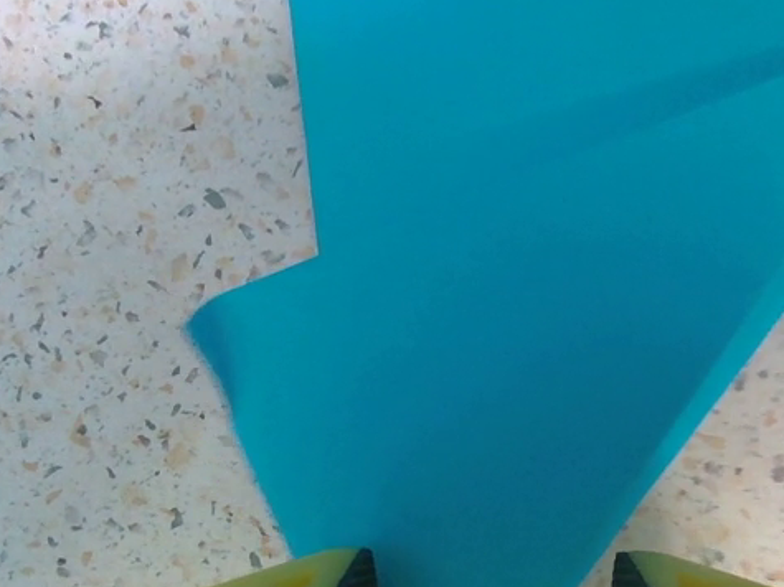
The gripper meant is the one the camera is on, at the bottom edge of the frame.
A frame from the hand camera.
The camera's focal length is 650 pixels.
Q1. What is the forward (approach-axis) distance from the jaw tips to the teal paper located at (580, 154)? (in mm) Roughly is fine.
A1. 53 mm.

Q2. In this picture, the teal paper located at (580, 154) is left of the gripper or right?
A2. Right.

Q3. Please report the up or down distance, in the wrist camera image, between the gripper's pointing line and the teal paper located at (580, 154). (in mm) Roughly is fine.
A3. Up: 51 mm.

